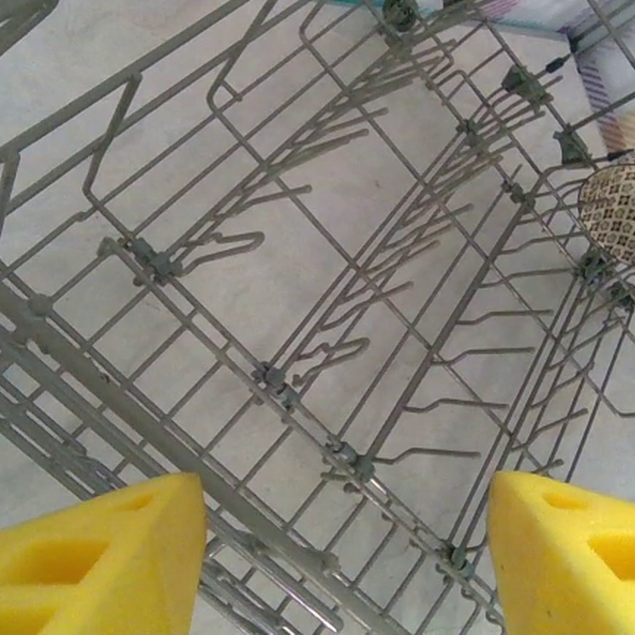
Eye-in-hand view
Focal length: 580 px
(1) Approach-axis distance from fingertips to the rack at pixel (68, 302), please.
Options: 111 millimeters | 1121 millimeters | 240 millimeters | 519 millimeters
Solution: 240 millimeters
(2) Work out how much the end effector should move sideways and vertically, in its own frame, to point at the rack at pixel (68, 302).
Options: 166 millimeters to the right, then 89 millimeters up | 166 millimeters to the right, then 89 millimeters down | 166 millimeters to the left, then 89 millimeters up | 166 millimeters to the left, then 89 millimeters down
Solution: 166 millimeters to the left, then 89 millimeters down
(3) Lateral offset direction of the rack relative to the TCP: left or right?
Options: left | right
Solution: left
